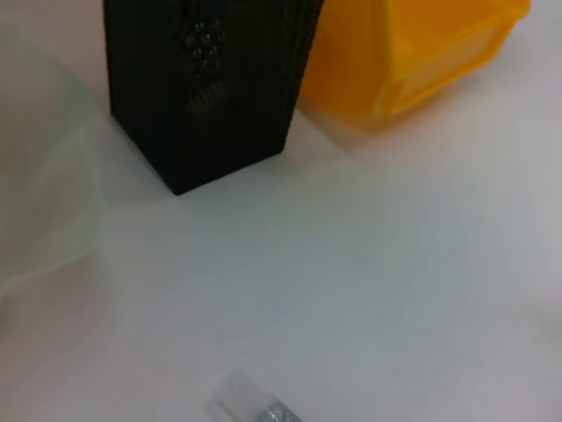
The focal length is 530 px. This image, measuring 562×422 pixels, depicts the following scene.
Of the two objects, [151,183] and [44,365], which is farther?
[151,183]

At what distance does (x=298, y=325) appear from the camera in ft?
0.794

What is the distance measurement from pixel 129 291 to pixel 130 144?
0.093 meters

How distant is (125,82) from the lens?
0.879ft

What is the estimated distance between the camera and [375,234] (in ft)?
0.933

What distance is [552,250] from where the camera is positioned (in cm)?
30.2

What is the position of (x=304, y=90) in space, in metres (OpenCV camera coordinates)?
(0.018, -0.077, 0.339)

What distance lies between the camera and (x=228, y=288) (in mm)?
248

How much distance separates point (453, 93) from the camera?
382 millimetres

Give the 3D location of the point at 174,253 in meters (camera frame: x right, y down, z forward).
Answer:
(-0.048, 0.019, 0.255)

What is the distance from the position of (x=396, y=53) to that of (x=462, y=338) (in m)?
0.141

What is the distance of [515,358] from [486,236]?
0.236 ft

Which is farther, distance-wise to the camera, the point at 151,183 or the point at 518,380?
the point at 151,183

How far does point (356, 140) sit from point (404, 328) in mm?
127

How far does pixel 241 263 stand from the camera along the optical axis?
25.8 cm

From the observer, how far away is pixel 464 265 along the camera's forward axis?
0.283m

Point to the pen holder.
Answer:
(212, 88)

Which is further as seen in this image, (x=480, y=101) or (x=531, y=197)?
(x=480, y=101)
